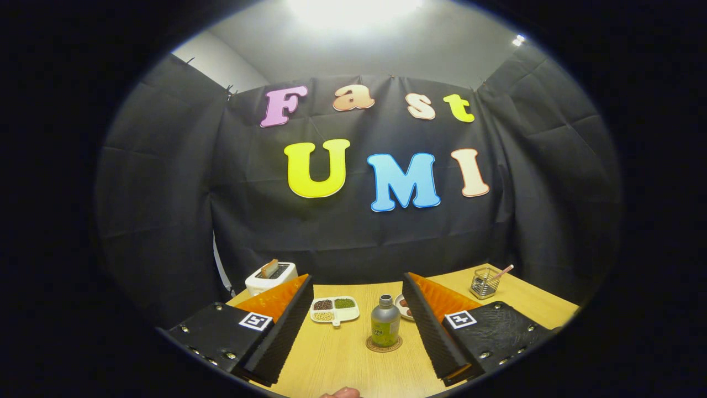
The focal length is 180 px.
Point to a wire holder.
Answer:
(485, 283)

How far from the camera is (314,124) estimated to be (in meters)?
0.791

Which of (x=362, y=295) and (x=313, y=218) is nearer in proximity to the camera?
(x=362, y=295)

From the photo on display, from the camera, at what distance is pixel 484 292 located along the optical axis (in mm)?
400

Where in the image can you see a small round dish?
(402, 308)

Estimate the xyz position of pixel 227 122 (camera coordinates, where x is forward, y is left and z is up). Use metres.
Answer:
(0.750, 0.799, 0.555)

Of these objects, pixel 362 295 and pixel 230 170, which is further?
pixel 230 170

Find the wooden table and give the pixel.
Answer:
(342,360)

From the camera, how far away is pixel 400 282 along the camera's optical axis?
66.0 centimetres

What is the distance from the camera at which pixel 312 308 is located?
45.7 cm

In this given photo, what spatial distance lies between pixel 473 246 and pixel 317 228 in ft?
2.488

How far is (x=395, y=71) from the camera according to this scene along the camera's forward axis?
896 mm

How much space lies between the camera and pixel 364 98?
0.820m

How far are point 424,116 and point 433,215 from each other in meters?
0.594

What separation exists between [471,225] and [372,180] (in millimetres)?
547

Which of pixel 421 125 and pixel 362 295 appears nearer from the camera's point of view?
pixel 362 295

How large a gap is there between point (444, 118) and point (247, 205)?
3.773 feet

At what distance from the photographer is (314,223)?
2.438 feet

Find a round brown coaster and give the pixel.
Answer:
(383, 350)

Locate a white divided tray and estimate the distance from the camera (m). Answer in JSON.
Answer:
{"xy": [334, 309], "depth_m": 0.460}

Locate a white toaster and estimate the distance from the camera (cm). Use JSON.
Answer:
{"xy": [270, 277], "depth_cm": 43.9}

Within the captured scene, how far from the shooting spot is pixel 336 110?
802 mm

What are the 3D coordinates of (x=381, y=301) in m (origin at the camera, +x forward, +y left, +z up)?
(0.271, -0.042, -0.207)
